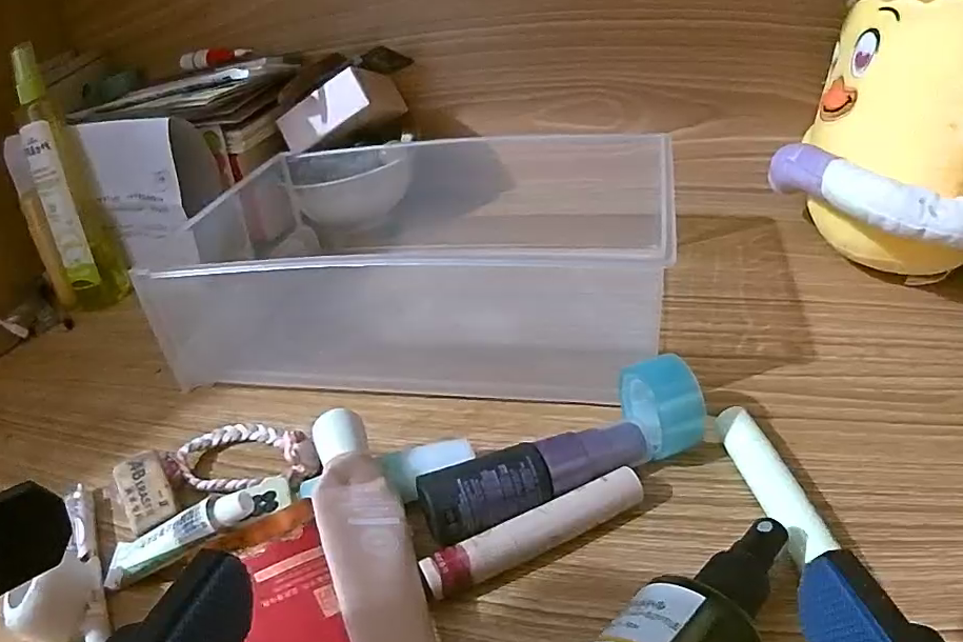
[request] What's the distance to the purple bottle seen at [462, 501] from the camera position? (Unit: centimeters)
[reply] 21.5 cm.
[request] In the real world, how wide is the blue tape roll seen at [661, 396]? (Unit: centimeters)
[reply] 2.9 cm.
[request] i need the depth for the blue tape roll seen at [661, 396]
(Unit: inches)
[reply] 9.2 in.
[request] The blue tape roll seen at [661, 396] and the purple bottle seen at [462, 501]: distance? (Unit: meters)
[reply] 0.081 m.
